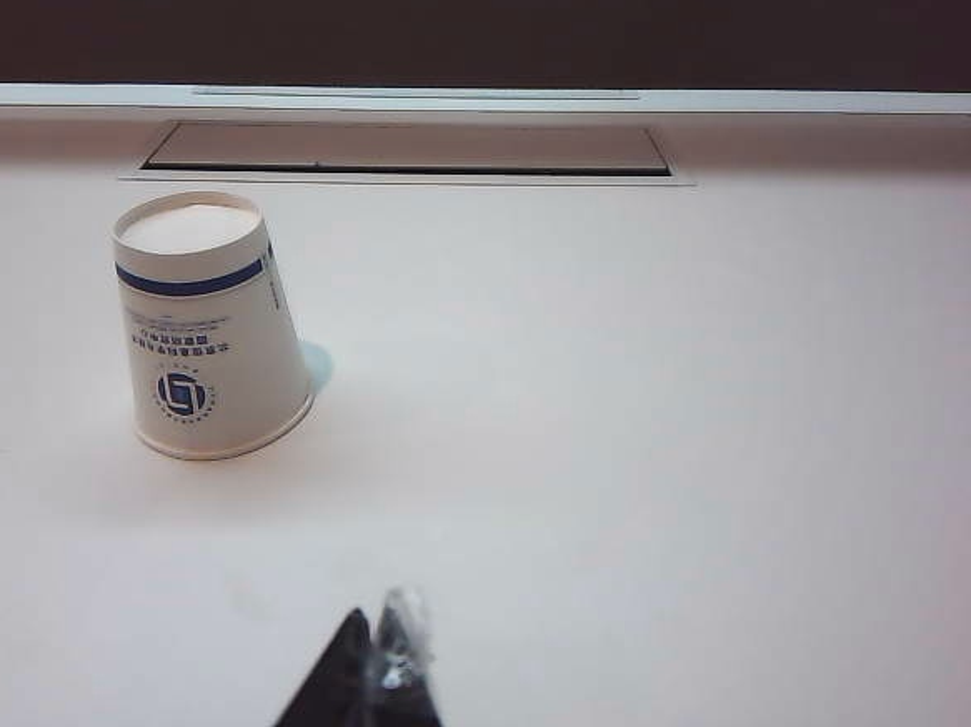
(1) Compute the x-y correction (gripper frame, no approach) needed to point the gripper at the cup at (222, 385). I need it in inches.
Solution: left 3.2 inches; down 3.5 inches
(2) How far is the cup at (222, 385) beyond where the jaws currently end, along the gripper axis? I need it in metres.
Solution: 0.170 metres
